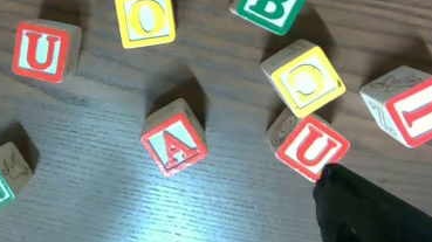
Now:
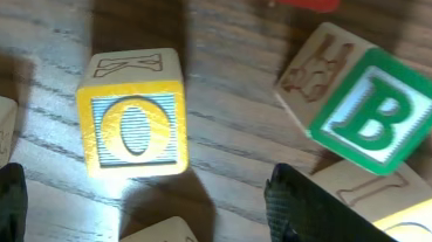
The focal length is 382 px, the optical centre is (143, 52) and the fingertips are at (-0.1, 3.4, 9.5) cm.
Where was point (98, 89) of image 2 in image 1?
out of view
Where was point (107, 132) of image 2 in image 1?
[132, 20]
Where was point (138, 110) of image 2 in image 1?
[147, 6]
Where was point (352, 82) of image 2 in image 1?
out of view
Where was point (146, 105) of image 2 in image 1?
[151, 3]
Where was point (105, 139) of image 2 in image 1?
[131, 25]
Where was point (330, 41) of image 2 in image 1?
out of view
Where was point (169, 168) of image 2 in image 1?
[166, 39]
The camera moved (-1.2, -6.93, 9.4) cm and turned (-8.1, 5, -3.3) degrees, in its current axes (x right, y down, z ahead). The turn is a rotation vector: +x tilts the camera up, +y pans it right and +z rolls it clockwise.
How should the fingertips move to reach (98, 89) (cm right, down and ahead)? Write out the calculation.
Same point in image 1: out of view, so can't triangulate
Depth ≈ 10.2 cm
Right of the camera = (x − centre x) × depth ÷ focal length = (98 − 143) × 10.2 ÷ 382 = -1.2 cm
Down from the camera = (y − centre y) × depth ÷ focal length = (89 − 52) × 10.2 ÷ 382 = 1.0 cm
Offset = (right, down, depth) − fingertips = (-1.2, 1.0, 10.2) − (-0.1, 3.4, 9.5) = (-1.1, -2.4, 0.7) cm
Between the fingers? no
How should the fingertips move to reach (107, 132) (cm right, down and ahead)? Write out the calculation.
Same point in image 1: (132, 20)
Lens distortion: small
Without the rotation = (132, 20) rotated by (8.1, -5, 3.3) degrees = (101, -37)
Disparity in y = -37 − 132 = -169 px
Pixels from centre = -37 − 52 = -89 px
Depth = (focal length × move down − pixels from centre × move ahead) ÷ disparity = (382 × (-6.93) − (-89) × 9.4) ÷ (-169) = (-2647.26 − (-836.6)) ÷ (-169) = -1810.66 ÷ (-169) = 10.7 cm
Right of the camera = (x − centre x) × depth ÷ focal length = (107 − 143) × 10.7 ÷ 382 = -1.0 cm
Down from the camera = (y − centre y) × depth ÷ focal length = (132 − 52) × 10.7 ÷ 382 = 2.2 cm
Offset = (right, down, depth) − fingertips = (-1.0, 2.2, 10.7) − (-0.1, 3.4, 9.5) = (-0.9, -1.2, 1.2) cm
Between the fingers? no
